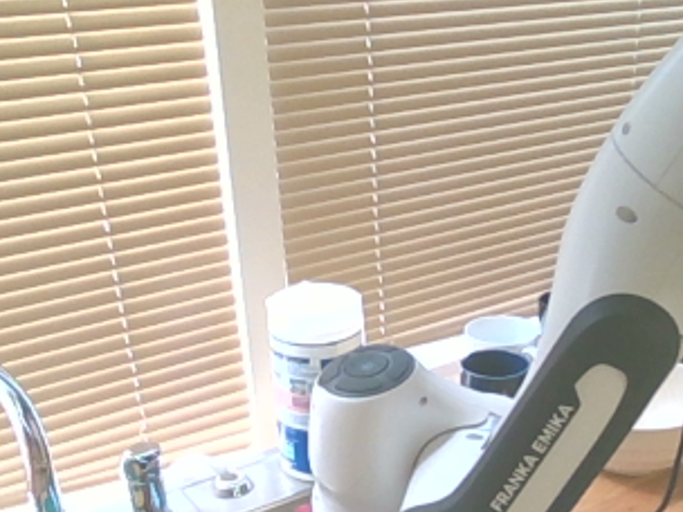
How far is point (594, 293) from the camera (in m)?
0.47
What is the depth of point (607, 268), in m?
0.47
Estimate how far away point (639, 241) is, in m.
0.46
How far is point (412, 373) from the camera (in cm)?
61.4
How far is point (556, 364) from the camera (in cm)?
47.1
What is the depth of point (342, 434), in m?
0.62
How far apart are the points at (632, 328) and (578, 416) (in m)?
0.06
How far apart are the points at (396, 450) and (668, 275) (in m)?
0.23
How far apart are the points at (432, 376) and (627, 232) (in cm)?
20.1
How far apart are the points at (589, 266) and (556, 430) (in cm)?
8.9
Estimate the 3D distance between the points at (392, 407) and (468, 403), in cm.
5.7
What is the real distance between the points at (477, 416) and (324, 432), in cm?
10.7
